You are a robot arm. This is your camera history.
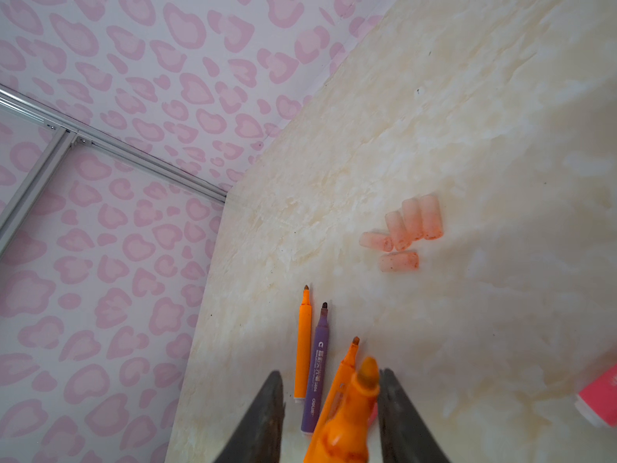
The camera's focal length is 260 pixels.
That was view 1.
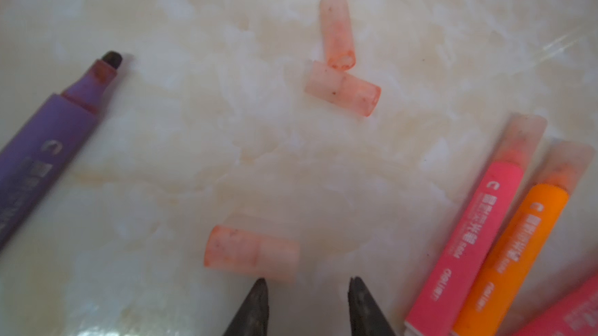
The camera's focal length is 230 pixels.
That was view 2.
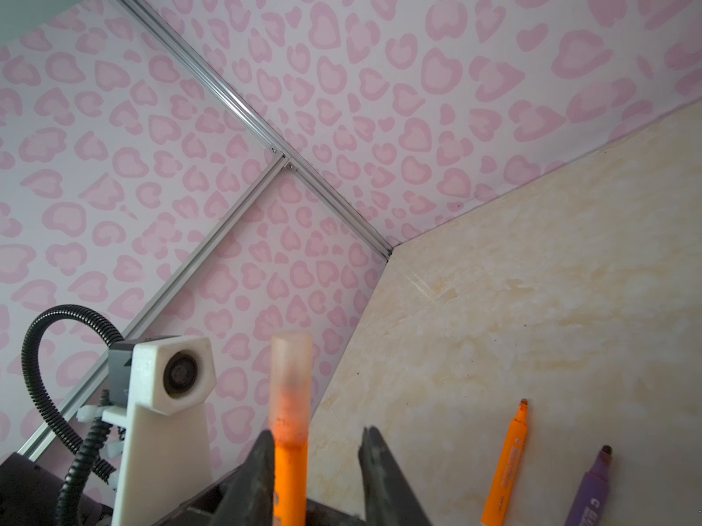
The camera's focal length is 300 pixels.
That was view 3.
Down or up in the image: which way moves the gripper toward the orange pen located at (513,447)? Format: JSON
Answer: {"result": "down"}
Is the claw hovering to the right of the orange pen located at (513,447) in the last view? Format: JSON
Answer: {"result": false}
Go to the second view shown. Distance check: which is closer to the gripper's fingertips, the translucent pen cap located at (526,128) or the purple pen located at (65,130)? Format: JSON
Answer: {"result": "purple pen"}
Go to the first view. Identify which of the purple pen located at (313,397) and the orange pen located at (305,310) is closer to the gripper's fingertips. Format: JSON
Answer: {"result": "purple pen"}
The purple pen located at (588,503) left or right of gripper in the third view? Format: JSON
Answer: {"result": "right"}
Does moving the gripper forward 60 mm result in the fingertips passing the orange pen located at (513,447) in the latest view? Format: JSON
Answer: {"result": false}
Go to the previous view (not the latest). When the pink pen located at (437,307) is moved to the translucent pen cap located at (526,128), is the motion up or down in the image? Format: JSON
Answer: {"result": "up"}
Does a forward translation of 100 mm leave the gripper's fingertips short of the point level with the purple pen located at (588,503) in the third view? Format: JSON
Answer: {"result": false}
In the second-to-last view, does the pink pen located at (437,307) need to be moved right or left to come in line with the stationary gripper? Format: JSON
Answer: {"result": "left"}
